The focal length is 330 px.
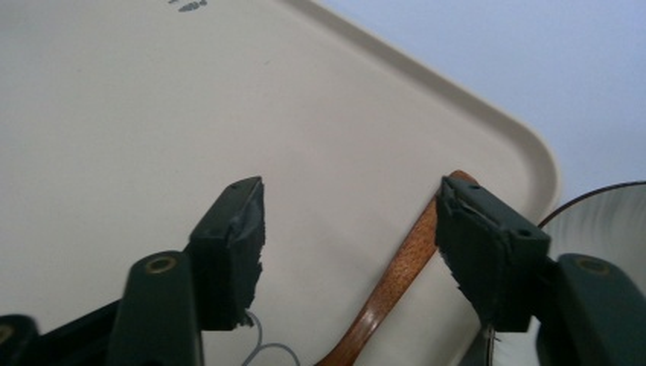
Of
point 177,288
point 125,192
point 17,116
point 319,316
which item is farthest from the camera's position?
point 17,116

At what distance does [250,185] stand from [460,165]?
4.98 inches

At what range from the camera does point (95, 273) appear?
6.12 inches

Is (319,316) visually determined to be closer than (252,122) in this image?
Yes

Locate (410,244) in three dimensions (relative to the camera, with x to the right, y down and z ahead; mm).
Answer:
(41, 29, 153)

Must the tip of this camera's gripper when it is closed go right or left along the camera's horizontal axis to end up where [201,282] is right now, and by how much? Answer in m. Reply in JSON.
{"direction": "left", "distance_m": 0.035}

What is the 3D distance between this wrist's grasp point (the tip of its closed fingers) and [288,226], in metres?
0.059

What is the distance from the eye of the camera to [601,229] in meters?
0.145

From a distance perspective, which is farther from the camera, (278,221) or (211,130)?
(211,130)

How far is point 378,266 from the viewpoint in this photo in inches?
6.07

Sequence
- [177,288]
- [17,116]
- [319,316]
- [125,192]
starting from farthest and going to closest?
[17,116] > [125,192] > [319,316] > [177,288]

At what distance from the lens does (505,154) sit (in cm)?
17.8

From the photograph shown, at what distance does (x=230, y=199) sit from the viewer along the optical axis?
85mm

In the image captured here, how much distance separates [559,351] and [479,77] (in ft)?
0.597

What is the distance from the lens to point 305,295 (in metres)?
0.149

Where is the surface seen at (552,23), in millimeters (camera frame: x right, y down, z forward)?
(158, -109, 226)

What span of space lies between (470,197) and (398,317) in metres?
0.081

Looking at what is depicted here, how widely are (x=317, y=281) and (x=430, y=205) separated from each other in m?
0.066

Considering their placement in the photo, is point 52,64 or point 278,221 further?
point 52,64

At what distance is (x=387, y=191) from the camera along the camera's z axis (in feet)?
0.559

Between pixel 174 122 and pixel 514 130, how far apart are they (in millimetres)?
189

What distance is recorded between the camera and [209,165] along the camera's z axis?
0.179 metres

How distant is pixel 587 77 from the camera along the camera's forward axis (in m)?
0.205

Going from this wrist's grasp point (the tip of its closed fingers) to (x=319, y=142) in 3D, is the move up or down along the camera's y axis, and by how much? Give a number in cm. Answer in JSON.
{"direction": "up", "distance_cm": 2.9}

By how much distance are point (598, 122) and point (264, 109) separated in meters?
0.194

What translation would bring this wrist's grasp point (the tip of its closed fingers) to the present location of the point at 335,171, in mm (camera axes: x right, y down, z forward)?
(-2, -12, 63)

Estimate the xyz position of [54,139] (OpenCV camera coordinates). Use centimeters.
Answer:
(-15.3, -2.5, 18.8)
